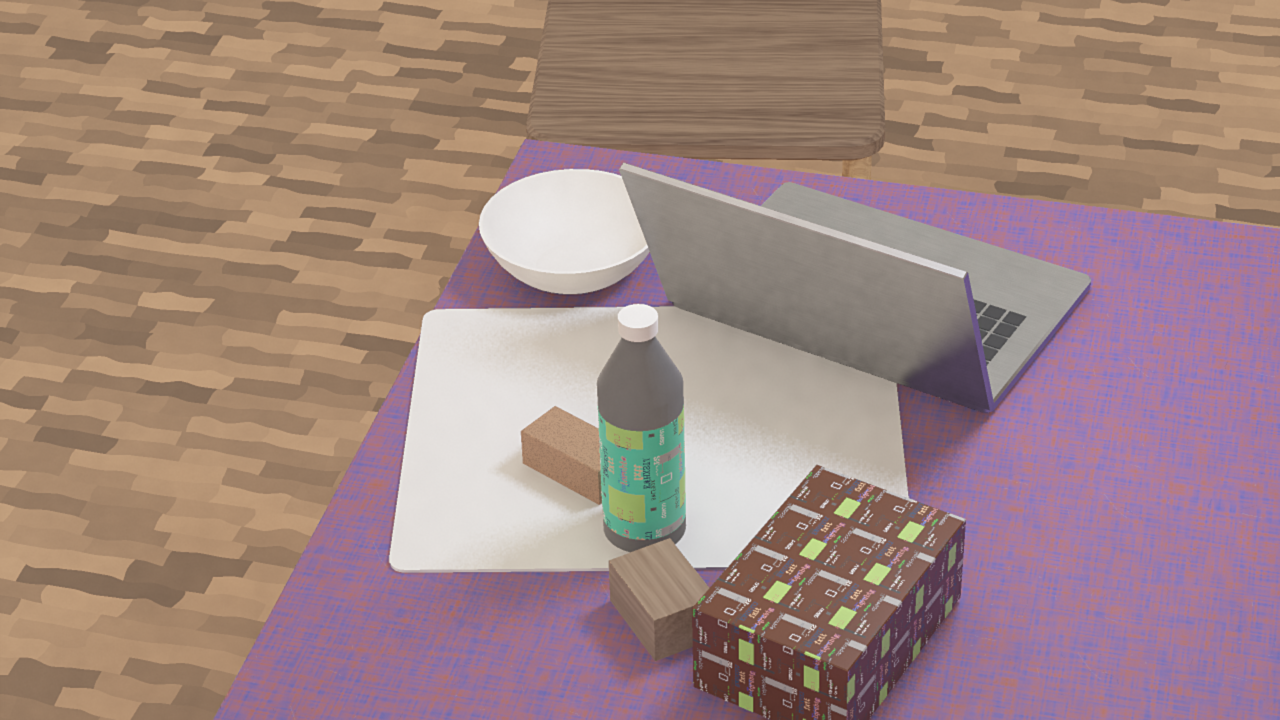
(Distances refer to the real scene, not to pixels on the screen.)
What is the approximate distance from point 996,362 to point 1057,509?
178 millimetres

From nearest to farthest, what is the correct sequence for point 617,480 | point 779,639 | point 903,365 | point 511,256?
point 779,639, point 617,480, point 903,365, point 511,256

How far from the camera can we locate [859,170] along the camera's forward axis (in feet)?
10.032

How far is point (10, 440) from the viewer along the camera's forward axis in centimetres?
334.7

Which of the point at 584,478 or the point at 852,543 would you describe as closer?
the point at 852,543

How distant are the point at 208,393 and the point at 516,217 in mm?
1210

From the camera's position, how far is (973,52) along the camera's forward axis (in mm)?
4074

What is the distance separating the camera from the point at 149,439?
3.341 metres

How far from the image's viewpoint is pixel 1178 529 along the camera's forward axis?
1.996 meters

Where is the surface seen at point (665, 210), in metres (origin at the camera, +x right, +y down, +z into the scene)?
(0.021, -0.125, 2.100)

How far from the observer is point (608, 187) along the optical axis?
7.637 ft

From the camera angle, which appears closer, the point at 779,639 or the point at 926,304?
the point at 779,639

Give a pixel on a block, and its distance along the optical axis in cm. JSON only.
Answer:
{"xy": [657, 596], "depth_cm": 188.8}

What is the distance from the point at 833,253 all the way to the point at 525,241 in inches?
15.67

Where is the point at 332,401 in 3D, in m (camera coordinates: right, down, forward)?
(-0.416, 0.056, 3.396)

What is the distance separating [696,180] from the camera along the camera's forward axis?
241.0 centimetres

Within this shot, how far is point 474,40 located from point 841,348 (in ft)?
6.931

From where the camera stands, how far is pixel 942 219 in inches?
92.39

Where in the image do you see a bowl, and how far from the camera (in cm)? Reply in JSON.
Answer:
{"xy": [565, 230], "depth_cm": 233.3}
